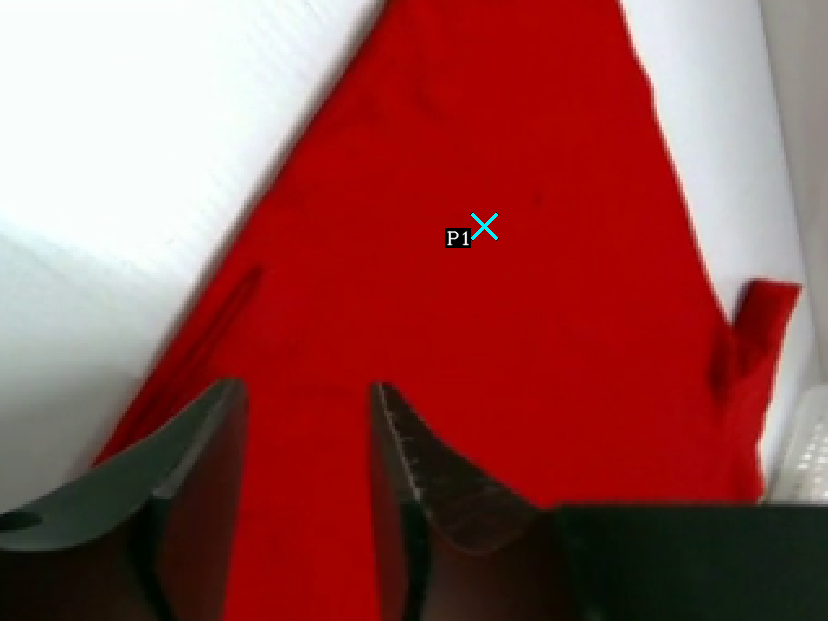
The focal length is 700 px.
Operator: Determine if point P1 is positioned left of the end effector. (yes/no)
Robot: No.
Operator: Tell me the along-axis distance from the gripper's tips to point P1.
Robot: Around 0.107m.
